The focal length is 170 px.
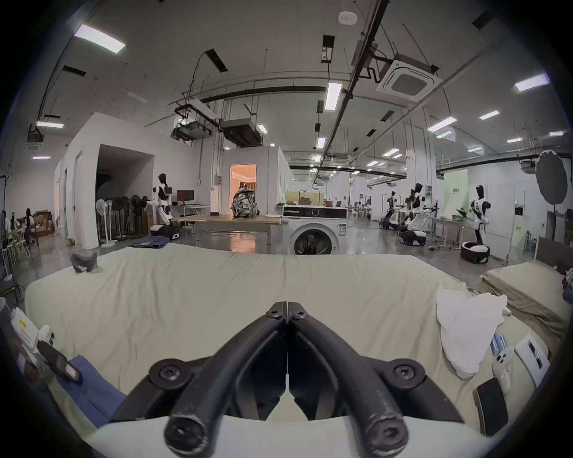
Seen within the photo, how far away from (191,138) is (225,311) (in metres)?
6.992

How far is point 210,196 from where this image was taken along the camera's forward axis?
19.120ft

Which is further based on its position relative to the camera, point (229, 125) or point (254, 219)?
point (229, 125)

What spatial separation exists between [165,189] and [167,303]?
3.821 metres

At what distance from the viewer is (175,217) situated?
500.1 centimetres

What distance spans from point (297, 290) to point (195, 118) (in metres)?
6.562

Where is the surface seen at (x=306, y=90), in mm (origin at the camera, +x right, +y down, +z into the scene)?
(487, -3339, 3181)

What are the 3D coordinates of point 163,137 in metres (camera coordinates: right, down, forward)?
(-3.963, -2.962, 3.999)

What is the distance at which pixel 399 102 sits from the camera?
4.421 m

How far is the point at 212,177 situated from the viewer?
19.258ft

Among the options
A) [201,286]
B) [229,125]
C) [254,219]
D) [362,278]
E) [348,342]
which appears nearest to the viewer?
[348,342]

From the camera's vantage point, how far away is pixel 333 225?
1.472 metres

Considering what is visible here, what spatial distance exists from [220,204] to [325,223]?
6.061m

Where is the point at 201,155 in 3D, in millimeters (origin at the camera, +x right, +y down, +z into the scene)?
(-3287, -2847, 5644)

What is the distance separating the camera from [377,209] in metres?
6.818

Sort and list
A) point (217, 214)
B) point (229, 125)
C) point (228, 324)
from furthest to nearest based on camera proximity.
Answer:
point (229, 125) > point (217, 214) > point (228, 324)

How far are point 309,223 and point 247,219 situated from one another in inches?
21.45

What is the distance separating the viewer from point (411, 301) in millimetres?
442

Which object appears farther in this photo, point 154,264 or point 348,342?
point 154,264

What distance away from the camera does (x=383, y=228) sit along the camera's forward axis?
6096 millimetres

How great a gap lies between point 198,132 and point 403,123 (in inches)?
315.73

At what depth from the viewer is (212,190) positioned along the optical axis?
5939 millimetres

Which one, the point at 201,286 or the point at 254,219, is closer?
the point at 201,286
